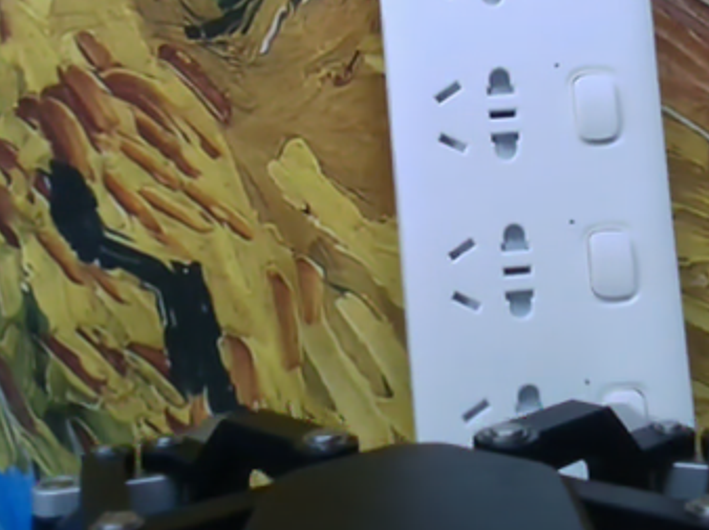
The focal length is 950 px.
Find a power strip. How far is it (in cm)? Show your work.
Location: (521, 118)
Edge pixels: (393, 149), (662, 127)
Size in pixels = √((662 − 393)² + (149 − 127)²) = 270 px
Actual size ≈ 7.2 cm
Distance from the camera = focal length × actual size / size in pixels = 950 × 7.2 / 270 = 25.3 cm
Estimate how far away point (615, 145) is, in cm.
25.2
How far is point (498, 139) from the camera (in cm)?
25.3
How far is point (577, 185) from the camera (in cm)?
25.1
